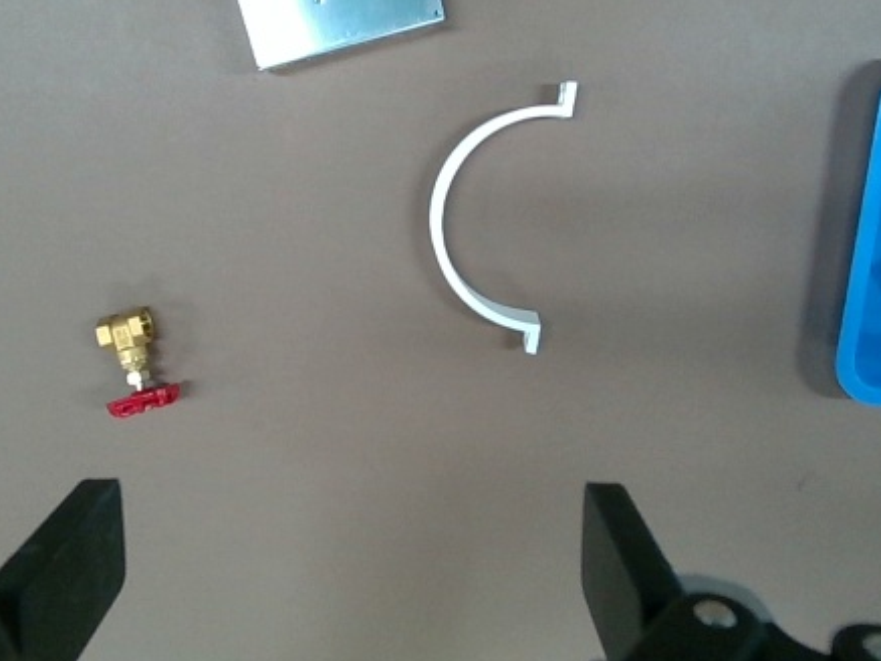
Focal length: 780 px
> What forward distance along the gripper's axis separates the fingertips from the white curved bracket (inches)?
16.1 inches
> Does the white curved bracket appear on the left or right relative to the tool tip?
Right
